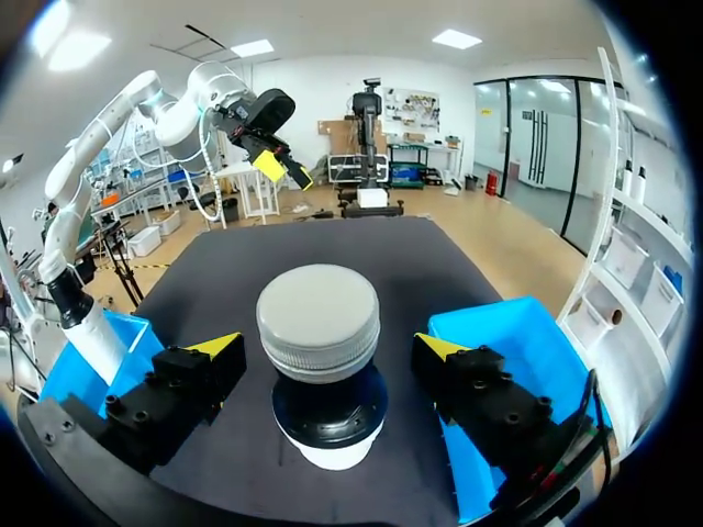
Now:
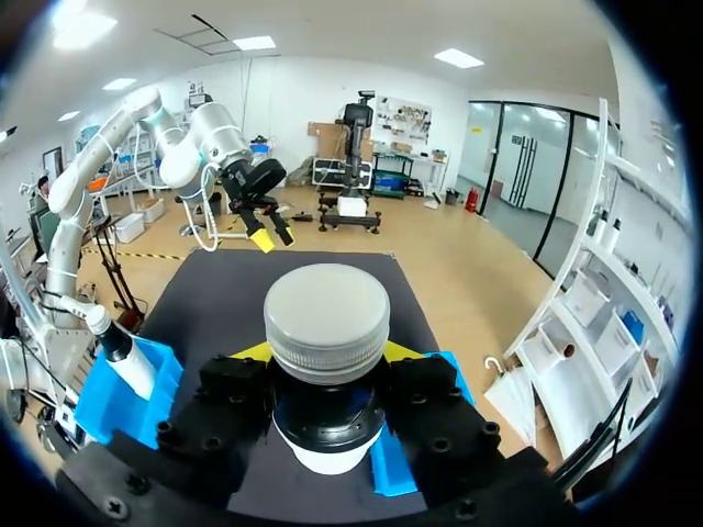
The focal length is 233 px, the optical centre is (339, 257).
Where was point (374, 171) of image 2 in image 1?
[390, 163]
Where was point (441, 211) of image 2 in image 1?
[461, 197]
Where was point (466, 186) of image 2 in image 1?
[483, 171]
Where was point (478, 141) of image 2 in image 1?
[489, 122]
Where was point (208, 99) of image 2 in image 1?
hidden
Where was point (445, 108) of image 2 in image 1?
[451, 93]
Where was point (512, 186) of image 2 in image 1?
[529, 163]
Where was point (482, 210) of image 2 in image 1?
[503, 192]
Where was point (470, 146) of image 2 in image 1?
[482, 129]
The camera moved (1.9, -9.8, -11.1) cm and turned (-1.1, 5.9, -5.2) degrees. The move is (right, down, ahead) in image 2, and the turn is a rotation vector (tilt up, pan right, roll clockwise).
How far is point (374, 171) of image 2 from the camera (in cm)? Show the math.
Match in image 1: (390, 163)
Lens distortion: too large to triangulate
Depth by eye ~ 376.0 cm
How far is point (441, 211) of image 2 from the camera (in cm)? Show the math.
Match in image 1: (461, 197)
Lens distortion: too large to triangulate
Depth by eye ~ 356.5 cm
